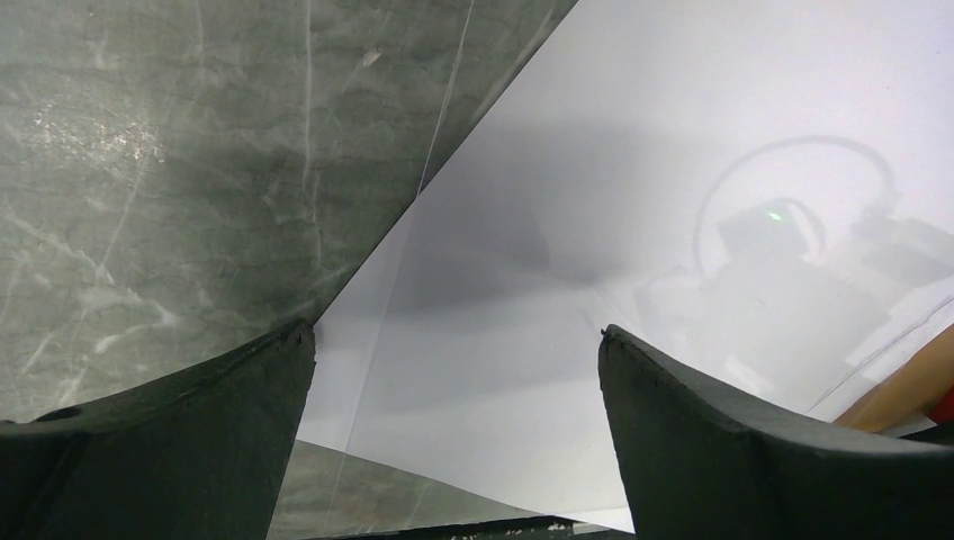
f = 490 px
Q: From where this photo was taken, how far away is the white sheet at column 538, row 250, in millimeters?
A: Approx. 163 mm.
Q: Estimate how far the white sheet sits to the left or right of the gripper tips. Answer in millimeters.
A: Right by 27 mm.
